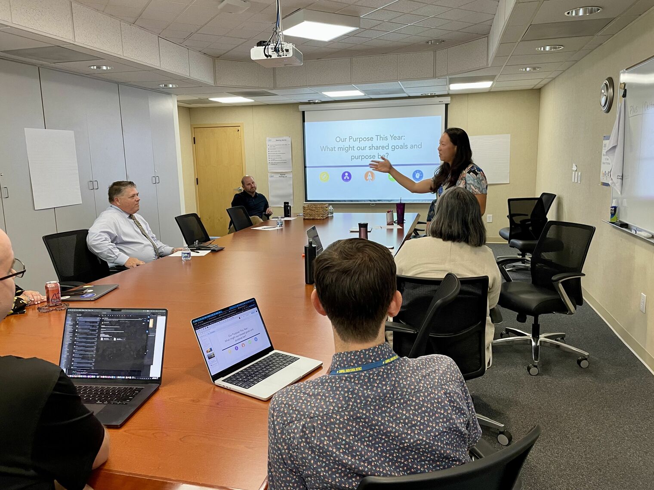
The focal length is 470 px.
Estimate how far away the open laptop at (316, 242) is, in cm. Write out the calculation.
Endpoints: (310, 227), (319, 254)
Actual span ≈ 18.0 cm
Span in the image = sqrt((319 - 310)^2 + (254 - 227)^2) = 28 px
Distance = focal length * actual span / span in the image = 470 * 18.0 / 28 = 302.1 cm
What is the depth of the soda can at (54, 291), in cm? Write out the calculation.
Endpoints: (52, 280), (54, 305)
Actual span ≈ 12.1 cm
Span in the image = sqrt((54 - 52)^2 + (305 - 280)^2) = 25 px
Distance = focal length * actual span / span in the image = 470 * 12.1 / 25 = 227.5 cm
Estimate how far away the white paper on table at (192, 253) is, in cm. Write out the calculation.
Endpoints: (170, 254), (208, 253)
Actual span ≈ 30.0 cm
Span in the image = sqrt((208 - 170)^2 + (254 - 253)^2) = 38 px
Distance = focal length * actual span / span in the image = 470 * 30.0 / 38 = 371.1 cm
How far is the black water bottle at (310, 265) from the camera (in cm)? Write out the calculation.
Endpoints: (310, 240), (310, 284)
Actual span ≈ 25.2 cm
Span in the image = 284 - 240 = 44 px
Distance = focal length * actual span / span in the image = 470 * 25.2 / 44 = 269.2 cm
